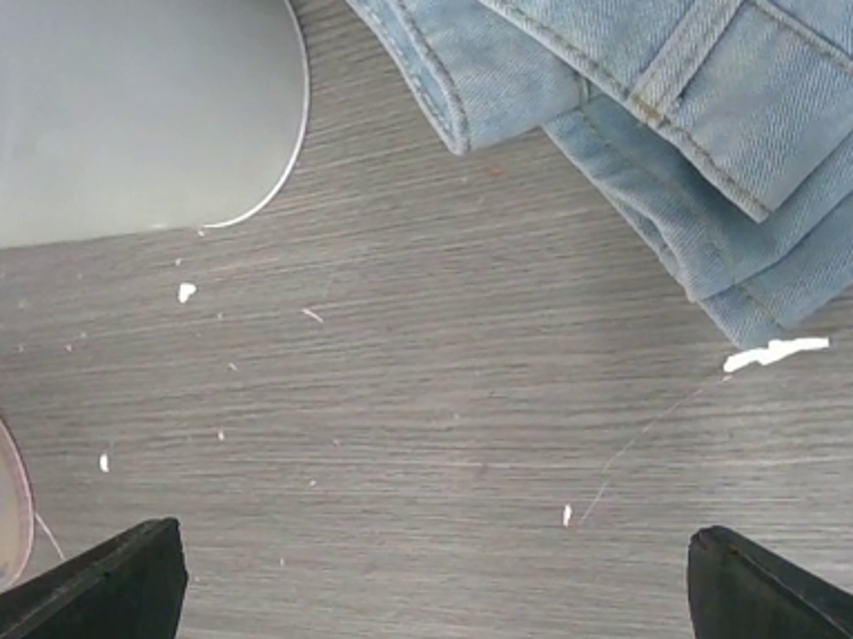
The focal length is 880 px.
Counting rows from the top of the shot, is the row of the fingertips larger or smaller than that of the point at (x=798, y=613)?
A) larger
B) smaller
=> B
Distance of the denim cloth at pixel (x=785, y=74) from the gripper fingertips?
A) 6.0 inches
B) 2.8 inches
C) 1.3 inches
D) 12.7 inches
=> A
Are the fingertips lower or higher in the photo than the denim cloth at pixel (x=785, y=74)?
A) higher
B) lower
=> B
